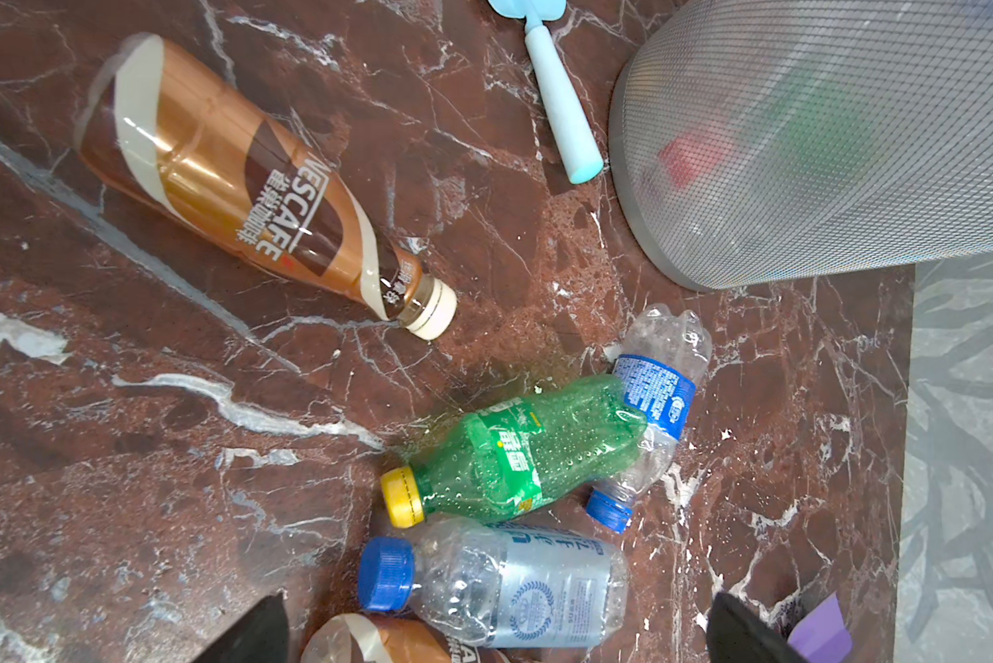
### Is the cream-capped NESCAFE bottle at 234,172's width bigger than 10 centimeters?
Nope

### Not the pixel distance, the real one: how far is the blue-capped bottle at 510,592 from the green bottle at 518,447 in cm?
7.1 centimeters

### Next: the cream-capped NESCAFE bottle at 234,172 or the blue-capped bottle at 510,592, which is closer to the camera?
The cream-capped NESCAFE bottle

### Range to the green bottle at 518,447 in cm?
24.3 centimeters

